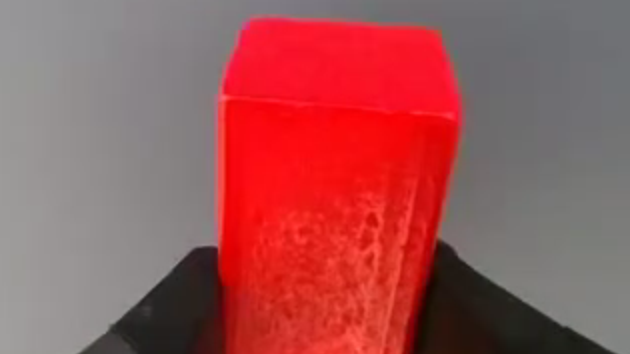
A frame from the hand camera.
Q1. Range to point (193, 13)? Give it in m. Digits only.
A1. 0.138

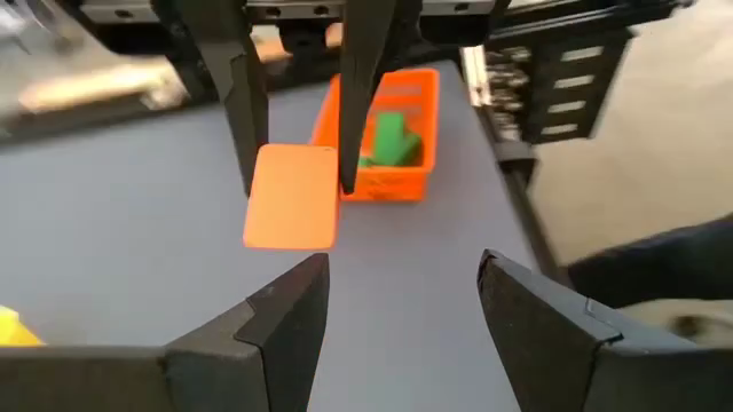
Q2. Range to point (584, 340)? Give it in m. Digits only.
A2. 0.060

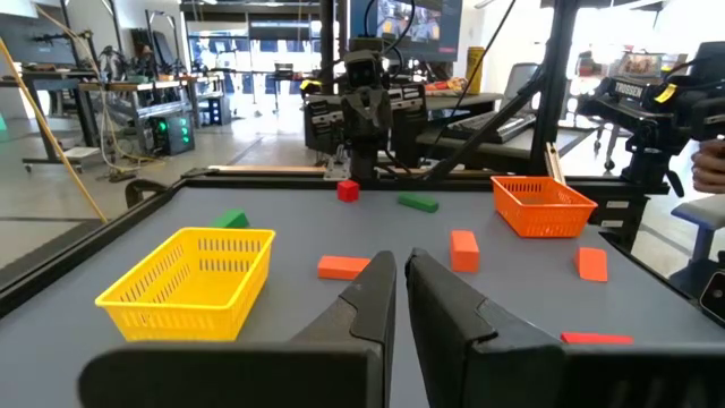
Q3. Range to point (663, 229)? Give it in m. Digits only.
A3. 2.607

